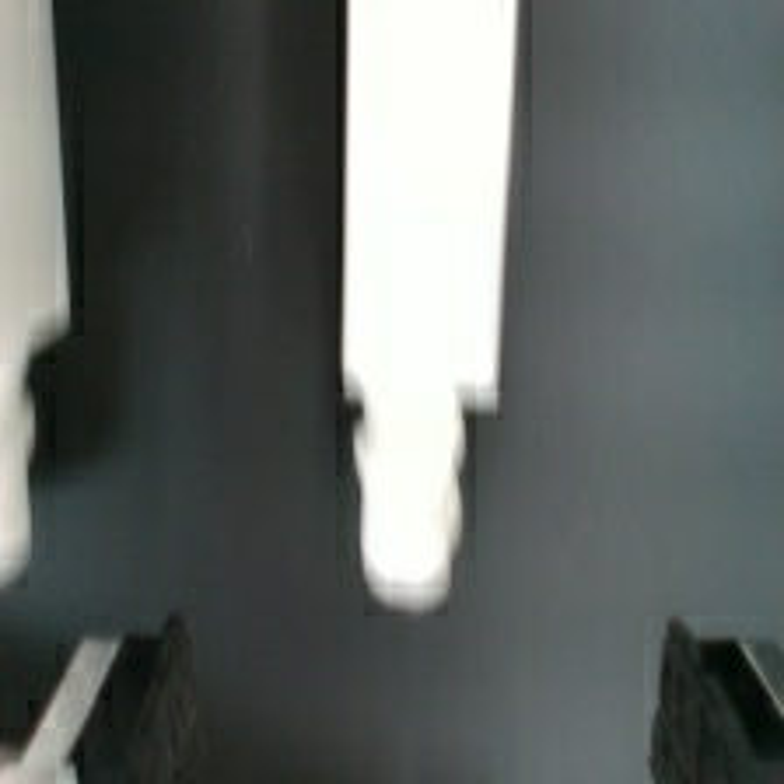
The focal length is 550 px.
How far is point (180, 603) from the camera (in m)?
0.141
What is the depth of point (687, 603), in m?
0.153
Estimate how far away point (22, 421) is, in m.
0.120
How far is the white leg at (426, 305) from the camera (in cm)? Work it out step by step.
Actual span ≈ 3.0 cm
Edges: (345, 303), (499, 307)
Span in pixels = sqrt((499 - 345)^2 + (307 - 303)^2) = 154 px
Distance = focal length * actual span / span in pixels = 550 * 3.0 / 154 = 10.7 cm
